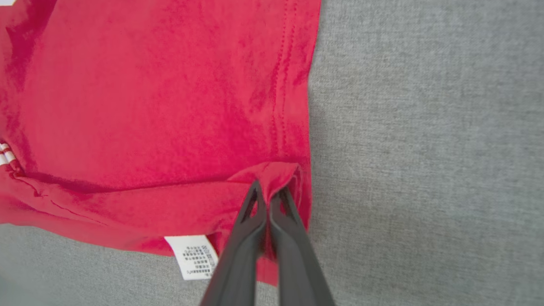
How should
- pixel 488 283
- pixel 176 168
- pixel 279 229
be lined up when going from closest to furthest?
1. pixel 279 229
2. pixel 488 283
3. pixel 176 168

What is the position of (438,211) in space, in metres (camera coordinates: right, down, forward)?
(0.076, 0.027, 0.112)

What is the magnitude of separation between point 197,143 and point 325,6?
0.338 feet

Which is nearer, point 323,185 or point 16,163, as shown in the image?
point 323,185

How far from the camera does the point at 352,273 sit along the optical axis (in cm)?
12.4

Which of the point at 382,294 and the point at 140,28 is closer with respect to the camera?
the point at 382,294

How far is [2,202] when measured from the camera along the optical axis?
0.179 m

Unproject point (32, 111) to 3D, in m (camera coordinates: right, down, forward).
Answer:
(-0.187, -0.032, 0.175)

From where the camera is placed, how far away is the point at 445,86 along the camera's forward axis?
111 mm

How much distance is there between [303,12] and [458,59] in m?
0.077

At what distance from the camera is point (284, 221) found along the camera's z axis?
7.6 cm

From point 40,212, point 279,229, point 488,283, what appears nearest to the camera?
point 279,229

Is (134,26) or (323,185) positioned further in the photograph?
(134,26)

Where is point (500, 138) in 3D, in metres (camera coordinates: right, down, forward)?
(0.100, -0.006, 0.106)

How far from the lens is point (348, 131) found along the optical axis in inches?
4.82

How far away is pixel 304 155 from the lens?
0.408 feet

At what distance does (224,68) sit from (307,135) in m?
0.060

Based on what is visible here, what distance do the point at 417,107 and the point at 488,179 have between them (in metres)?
0.043

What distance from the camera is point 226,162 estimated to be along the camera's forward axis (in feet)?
0.442

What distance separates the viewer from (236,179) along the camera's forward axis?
0.422 ft

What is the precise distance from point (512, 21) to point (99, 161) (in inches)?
9.55

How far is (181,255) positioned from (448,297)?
0.430 feet

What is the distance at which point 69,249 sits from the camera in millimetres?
175
